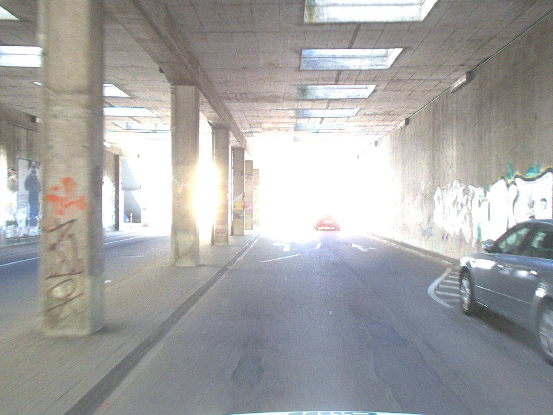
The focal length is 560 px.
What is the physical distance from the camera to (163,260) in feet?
51.7

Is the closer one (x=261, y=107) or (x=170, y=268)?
(x=170, y=268)

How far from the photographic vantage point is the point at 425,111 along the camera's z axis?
65.4 feet

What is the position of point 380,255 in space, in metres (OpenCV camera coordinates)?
(3.33, 1.48, 17.83)

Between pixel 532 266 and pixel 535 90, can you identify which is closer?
pixel 532 266

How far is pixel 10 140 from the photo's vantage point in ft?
71.6

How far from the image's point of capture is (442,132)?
1767 centimetres

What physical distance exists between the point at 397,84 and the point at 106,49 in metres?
11.2

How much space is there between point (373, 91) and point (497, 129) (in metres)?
5.17

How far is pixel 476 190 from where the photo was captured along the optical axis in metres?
14.5

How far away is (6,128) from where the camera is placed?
68.5 ft

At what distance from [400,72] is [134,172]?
93.8ft

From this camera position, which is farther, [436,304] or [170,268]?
[170,268]

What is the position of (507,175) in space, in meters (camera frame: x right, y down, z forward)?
(5.25, -0.69, 12.44)

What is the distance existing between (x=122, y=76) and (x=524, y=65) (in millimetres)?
10130

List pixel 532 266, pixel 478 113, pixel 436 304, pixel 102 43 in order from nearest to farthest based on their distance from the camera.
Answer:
1. pixel 532 266
2. pixel 102 43
3. pixel 436 304
4. pixel 478 113

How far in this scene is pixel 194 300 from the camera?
898cm

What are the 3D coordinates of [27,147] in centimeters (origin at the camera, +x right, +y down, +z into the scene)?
(-1010, -234, 2316)

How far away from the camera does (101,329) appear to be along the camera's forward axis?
254 inches

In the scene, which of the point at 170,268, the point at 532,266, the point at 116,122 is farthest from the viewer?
the point at 116,122

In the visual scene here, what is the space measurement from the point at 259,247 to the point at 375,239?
8087 millimetres

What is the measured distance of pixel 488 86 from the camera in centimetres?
1364

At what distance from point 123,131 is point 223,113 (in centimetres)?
1028
